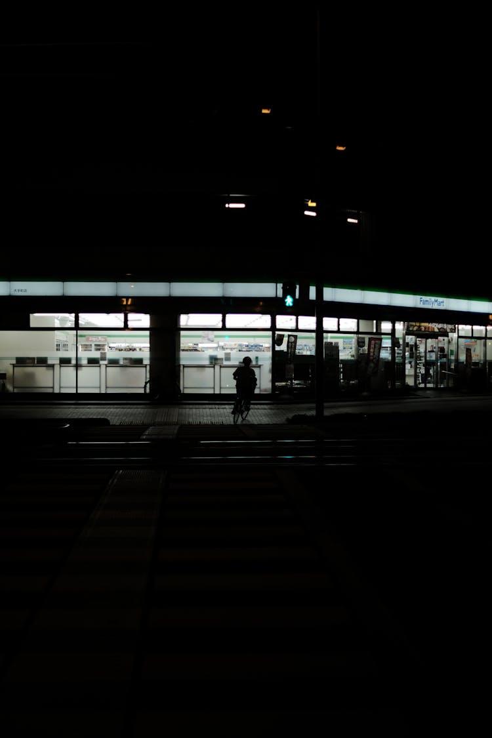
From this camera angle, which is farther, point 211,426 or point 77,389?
point 77,389

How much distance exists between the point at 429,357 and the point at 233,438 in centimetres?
1851

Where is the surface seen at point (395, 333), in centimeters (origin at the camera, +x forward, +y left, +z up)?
(2550, -716, 170)

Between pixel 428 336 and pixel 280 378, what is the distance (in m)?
9.30

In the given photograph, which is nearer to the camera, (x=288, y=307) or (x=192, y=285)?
(x=288, y=307)

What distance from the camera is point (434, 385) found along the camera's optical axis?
1096 inches

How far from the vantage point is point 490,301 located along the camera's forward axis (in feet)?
94.0

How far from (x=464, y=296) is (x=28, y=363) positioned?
2129 cm

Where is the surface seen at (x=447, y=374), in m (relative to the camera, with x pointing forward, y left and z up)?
(27.97, -10.62, -0.28)

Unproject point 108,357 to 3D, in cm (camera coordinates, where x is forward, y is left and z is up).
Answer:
(2156, 558, 48)

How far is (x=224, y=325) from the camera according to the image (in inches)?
839

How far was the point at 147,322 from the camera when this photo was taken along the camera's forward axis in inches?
840

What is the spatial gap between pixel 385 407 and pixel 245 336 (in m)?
6.26

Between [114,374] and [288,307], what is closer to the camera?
[288,307]

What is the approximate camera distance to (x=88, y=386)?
70.7ft

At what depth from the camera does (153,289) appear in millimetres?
21125

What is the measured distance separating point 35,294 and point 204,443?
43.7 ft

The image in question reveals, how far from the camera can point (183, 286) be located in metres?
21.2

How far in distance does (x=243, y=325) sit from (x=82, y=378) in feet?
22.4

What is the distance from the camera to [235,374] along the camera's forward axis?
15.2 metres

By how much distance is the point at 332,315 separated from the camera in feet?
75.7
